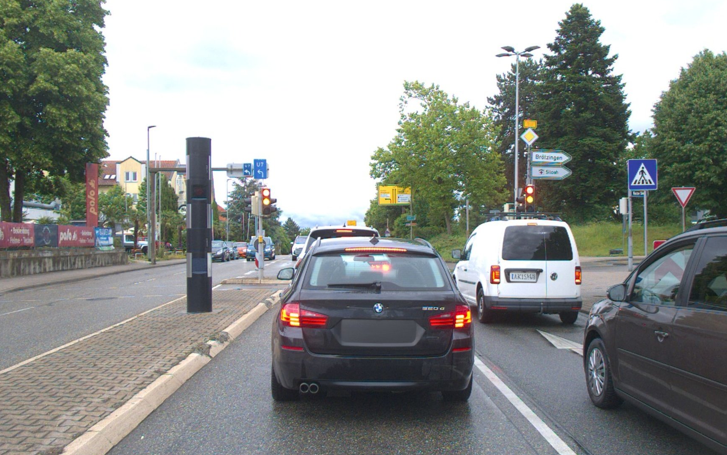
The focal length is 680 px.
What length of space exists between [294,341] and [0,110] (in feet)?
116

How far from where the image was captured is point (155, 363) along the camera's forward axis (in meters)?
7.42

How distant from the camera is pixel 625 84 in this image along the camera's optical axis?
59291 mm

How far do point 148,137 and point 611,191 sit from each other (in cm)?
4000

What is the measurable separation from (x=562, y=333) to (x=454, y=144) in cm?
4164

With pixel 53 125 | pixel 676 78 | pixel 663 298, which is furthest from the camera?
pixel 676 78

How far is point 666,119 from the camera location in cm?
5426

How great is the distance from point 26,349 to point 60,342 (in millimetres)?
473

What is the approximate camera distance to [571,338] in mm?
10641

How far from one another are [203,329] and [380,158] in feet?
156

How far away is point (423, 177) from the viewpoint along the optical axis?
5625cm

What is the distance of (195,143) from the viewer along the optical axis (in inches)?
482

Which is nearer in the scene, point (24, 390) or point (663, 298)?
point (663, 298)

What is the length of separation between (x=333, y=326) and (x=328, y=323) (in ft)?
0.23

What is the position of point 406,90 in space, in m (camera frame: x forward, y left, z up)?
(55.67, -3.54, 10.65)

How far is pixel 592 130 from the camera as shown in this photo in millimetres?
58016

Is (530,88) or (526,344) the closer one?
(526,344)

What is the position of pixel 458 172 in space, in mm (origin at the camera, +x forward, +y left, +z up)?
(54346, -7573, 4206)

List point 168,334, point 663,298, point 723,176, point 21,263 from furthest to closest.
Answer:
point 723,176
point 21,263
point 168,334
point 663,298

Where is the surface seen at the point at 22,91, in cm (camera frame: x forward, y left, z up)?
(3602, 1804, 687)

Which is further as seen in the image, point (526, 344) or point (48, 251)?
point (48, 251)

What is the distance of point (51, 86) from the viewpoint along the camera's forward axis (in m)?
34.9

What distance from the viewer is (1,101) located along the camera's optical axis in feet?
123
